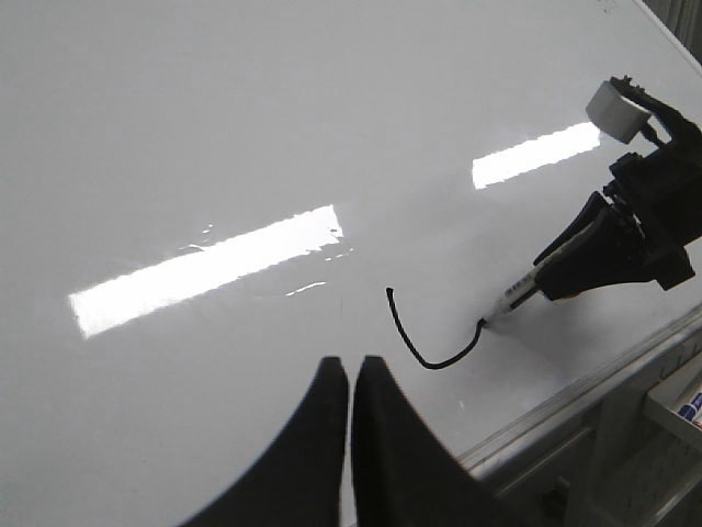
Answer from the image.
Query: Of point x=329, y=371 and point x=550, y=331, which has the smaller depth?
Result: point x=329, y=371
Query: What is the distance between the camera and point x=398, y=296? No need to be exact.
Result: 0.41 m
Query: camera to point x=333, y=211 distance pls
No need to be exact.
Result: 0.42 m
Query: From this vantage point, how far off is point x=430, y=180? No need to be exact.
Result: 0.47 m
Query: I'd like to know which is nearer the camera: point x=608, y=34 or point x=497, y=456.
Result: point x=497, y=456
